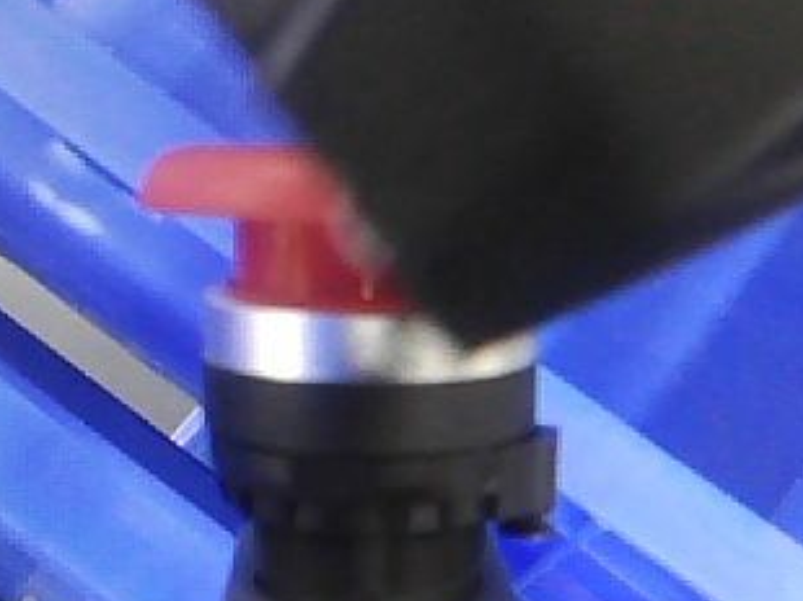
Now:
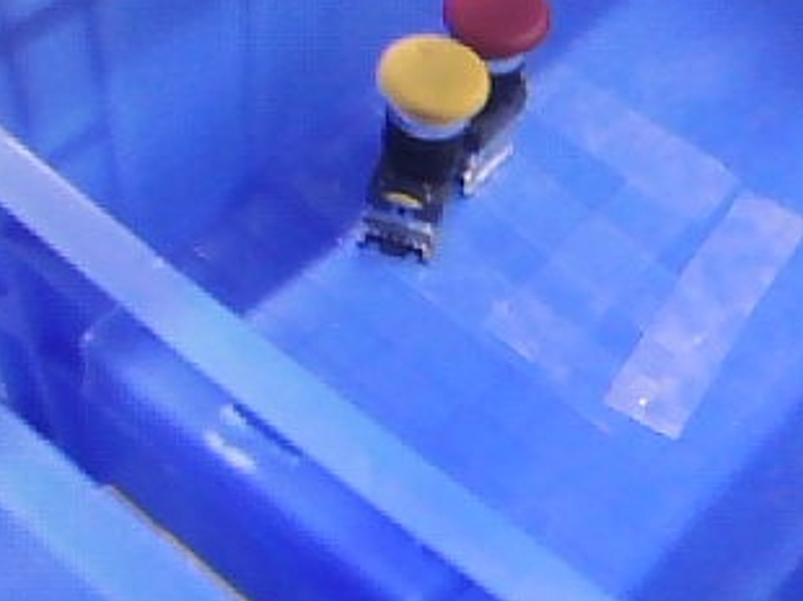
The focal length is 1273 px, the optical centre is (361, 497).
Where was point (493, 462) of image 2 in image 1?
hidden
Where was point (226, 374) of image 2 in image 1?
[47, 103]
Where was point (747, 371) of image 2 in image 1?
hidden
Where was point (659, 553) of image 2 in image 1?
hidden
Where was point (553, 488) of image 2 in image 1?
hidden
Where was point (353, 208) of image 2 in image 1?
out of view
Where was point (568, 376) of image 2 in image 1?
hidden
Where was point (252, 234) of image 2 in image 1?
out of view
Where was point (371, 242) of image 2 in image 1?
out of view
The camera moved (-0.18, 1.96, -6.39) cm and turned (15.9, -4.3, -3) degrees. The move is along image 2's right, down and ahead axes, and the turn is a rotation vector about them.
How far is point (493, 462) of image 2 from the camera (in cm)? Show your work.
Same point in image 1: hidden, so can't triangulate
Depth by eye ≈ 44.2 cm
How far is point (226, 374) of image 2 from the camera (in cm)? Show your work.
Same point in image 1: (47, 103)
Lens distortion: small
With the camera's turn undone = (47, 103) rotated by (-15.9, 4.3, 3) degrees = (170, 459)
Shift in y = 459 - 374 = 85 px
Pixels from centre = 459 - 497 = -38 px
Depth = (focal length * move down - pixels from centre * move ahead) / shift = (1273 * 1.96 - (-38) * (-6.39)) / 85 = (2495.08 - 242.82) / 85 = 2252.26 / 85 = 26.5 cm
